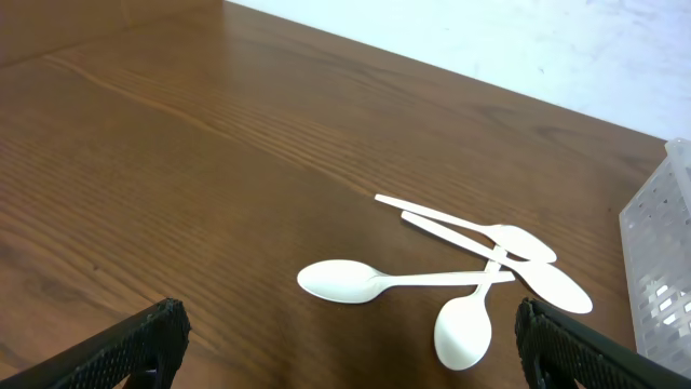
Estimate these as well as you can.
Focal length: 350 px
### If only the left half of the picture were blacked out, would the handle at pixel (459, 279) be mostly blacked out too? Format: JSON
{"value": "no"}

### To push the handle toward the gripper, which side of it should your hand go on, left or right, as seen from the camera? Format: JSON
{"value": "right"}

